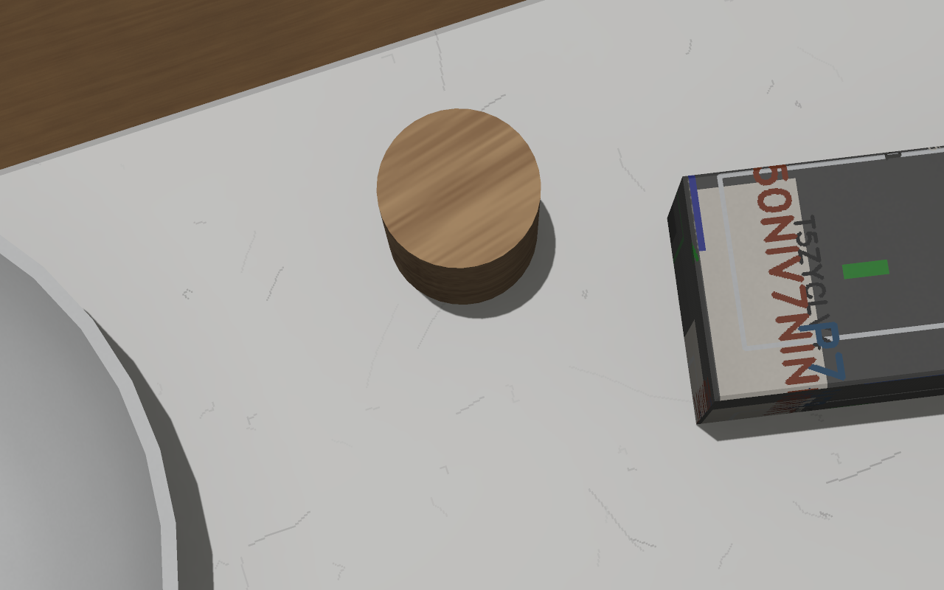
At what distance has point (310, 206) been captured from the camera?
41.4 centimetres

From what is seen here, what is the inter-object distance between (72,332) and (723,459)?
0.14m

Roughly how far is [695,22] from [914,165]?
6.9cm

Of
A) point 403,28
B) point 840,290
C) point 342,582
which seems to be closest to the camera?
point 840,290

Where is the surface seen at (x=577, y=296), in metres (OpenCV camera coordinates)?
(0.023, 0.000, 0.409)

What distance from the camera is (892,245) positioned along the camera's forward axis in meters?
0.37

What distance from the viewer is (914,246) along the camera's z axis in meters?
0.37

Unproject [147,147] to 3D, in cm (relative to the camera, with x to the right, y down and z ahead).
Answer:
(-7.2, -3.3, 41.7)

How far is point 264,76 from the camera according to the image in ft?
3.72

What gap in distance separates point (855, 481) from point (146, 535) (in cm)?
14.9

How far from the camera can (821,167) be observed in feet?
1.23

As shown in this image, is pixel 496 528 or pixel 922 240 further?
pixel 496 528

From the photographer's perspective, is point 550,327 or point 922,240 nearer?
point 922,240

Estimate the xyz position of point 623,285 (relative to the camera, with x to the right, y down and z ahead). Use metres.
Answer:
(0.033, -0.002, 0.410)

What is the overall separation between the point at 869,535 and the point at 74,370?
0.17 metres

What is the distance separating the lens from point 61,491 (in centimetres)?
39.1

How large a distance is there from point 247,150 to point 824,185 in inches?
5.02

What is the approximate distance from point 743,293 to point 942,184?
4.6 centimetres

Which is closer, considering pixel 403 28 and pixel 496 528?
pixel 496 528

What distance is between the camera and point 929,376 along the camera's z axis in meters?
0.37

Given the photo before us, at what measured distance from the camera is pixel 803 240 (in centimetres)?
37.3

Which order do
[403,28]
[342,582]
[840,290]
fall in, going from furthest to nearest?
[403,28] > [342,582] > [840,290]

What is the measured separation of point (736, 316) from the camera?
0.37m
